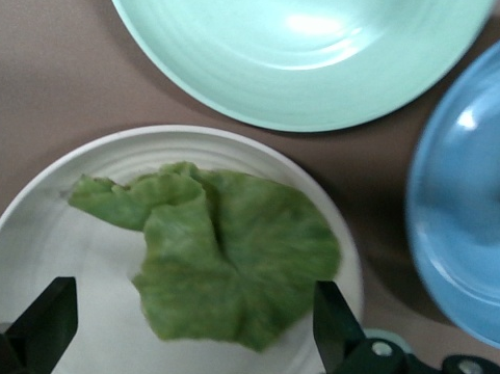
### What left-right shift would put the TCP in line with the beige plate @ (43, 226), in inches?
3.2 inches to the left

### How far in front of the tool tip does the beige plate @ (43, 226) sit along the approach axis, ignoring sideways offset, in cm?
4.1 centimetres

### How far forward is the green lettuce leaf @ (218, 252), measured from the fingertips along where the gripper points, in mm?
49 millimetres

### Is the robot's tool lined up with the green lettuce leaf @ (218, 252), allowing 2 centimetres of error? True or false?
true

